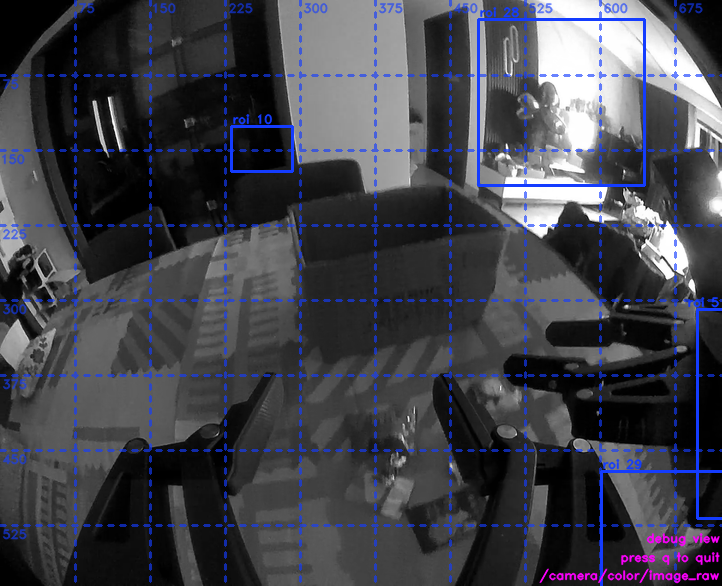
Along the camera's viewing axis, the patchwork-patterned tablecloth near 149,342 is 38.8cm out.
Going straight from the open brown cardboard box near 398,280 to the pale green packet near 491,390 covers 17.0cm.
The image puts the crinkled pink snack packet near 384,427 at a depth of 25.2cm.
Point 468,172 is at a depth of 250.2cm.
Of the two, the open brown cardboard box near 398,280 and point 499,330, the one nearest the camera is the open brown cardboard box near 398,280.
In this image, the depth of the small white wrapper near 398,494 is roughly 22.2cm.
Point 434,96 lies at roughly 258.6cm from the camera.
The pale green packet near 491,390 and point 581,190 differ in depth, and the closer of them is the pale green packet near 491,390.
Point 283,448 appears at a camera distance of 26.7cm.
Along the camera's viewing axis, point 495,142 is 206.7cm out.
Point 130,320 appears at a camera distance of 43.5cm.
